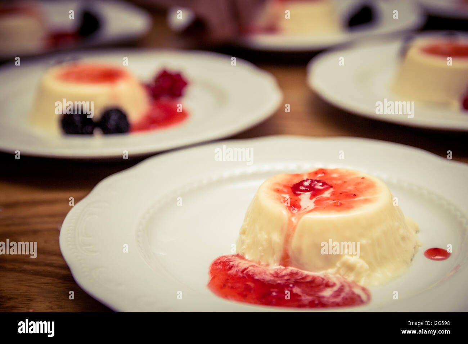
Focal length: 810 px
In this image, the depth of the blackberry at column 77, row 124 is roughly 19 inches.
Physically, the red berry sauce at column 280, row 285 is about 3 inches in length.
The distance between the lens and the red berry sauce at column 280, row 285 is 14 inches.
A grasp on the raspberry at column 167, row 85 requires a jaw opening of about 1 inch.
